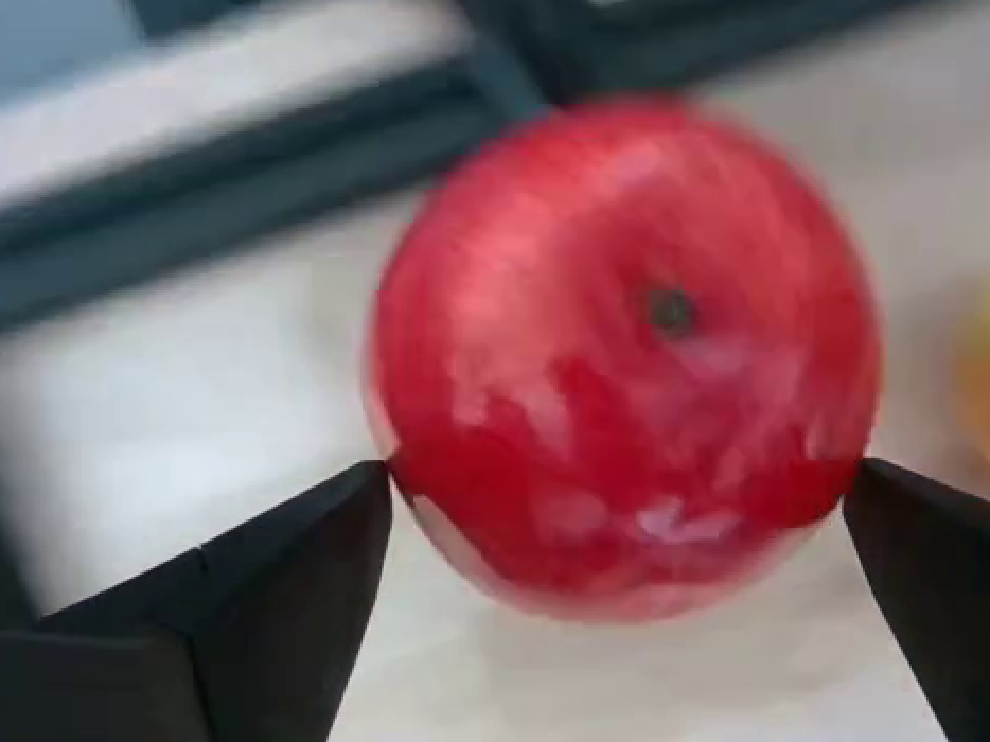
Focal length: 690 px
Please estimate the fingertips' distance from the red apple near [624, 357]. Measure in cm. ~3.0 cm
